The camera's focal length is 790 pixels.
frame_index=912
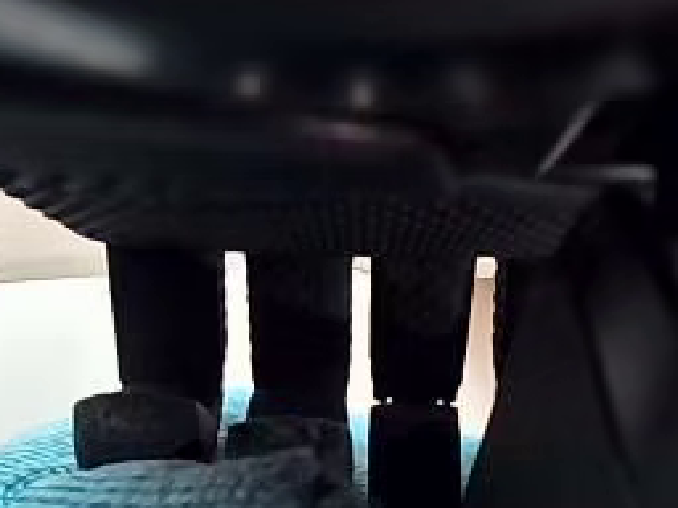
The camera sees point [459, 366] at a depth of 11.7 centimetres.
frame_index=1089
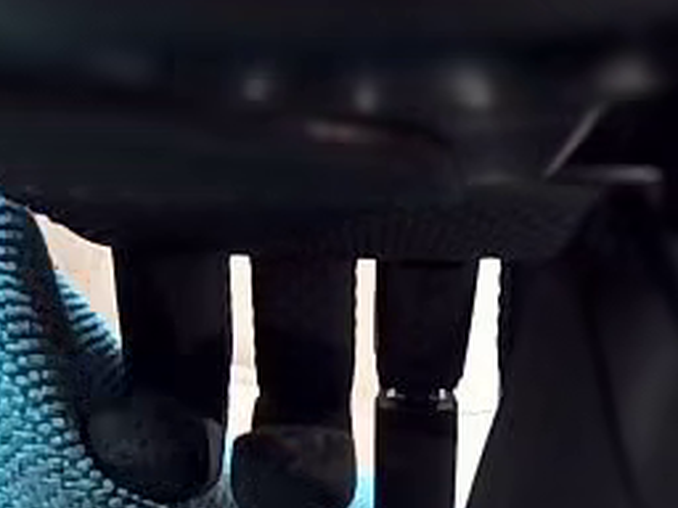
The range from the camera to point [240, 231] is 7.0 centimetres.
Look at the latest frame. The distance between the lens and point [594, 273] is 5.4 centimetres.
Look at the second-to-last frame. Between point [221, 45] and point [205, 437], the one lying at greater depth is point [205, 437].
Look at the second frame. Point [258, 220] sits 6.7 centimetres from the camera.
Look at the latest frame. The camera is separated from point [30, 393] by 7.5 centimetres.
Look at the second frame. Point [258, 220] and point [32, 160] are 1.7 centimetres apart.
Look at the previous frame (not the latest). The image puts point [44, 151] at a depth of 6.2 centimetres.
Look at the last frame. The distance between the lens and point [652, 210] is 5.5 centimetres.
